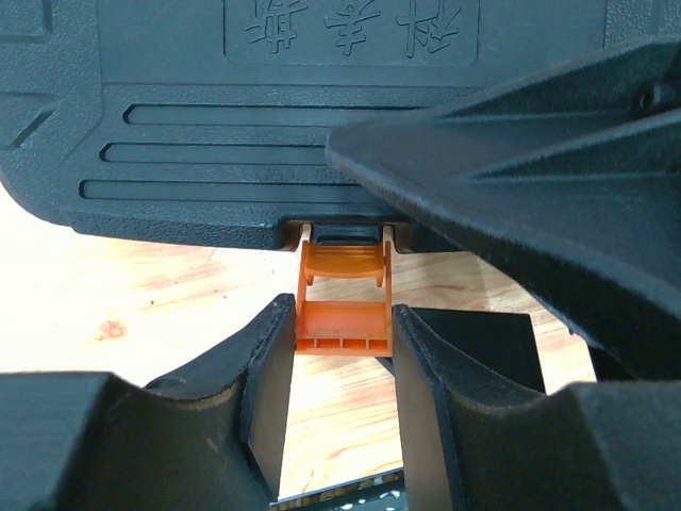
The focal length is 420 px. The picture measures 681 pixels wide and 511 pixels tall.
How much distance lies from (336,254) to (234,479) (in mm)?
95

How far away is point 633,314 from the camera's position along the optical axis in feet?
0.20

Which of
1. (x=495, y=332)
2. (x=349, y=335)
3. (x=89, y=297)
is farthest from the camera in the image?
(x=89, y=297)

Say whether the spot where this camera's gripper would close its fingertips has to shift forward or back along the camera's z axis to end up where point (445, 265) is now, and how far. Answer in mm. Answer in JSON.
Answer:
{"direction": "forward", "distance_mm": 56}

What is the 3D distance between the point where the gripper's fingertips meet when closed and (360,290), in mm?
59

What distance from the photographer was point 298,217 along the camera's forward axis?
0.13 metres

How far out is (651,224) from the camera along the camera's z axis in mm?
68

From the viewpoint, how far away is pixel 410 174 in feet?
0.28

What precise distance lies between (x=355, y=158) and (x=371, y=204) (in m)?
0.04

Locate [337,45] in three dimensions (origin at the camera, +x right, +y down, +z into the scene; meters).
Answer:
(-0.003, -0.066, 0.128)

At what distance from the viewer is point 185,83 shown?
0.424 feet

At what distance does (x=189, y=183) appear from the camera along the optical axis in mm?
132

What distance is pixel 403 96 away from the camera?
130 mm

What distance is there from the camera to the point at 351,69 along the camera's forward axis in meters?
0.13

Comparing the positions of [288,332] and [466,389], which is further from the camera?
[288,332]

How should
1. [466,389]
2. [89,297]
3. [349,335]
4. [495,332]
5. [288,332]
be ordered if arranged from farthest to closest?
1. [89,297]
2. [495,332]
3. [349,335]
4. [288,332]
5. [466,389]

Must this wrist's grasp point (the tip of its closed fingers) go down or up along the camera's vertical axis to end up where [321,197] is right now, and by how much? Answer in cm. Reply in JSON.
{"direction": "up", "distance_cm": 3.8}

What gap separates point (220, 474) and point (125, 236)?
0.327ft

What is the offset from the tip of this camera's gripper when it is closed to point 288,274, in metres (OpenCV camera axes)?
(-0.028, -0.011, 0.057)

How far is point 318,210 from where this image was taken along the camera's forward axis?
0.13 m

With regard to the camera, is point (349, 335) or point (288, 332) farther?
point (349, 335)

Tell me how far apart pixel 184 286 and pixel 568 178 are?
180 mm

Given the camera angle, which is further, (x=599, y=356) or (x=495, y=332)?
(x=495, y=332)

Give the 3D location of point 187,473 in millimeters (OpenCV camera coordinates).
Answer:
(-21, 29, 55)

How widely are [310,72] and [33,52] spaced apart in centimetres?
8.7

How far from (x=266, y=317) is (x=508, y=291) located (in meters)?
0.14

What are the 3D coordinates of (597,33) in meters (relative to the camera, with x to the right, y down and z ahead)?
(0.078, -0.070, 0.127)
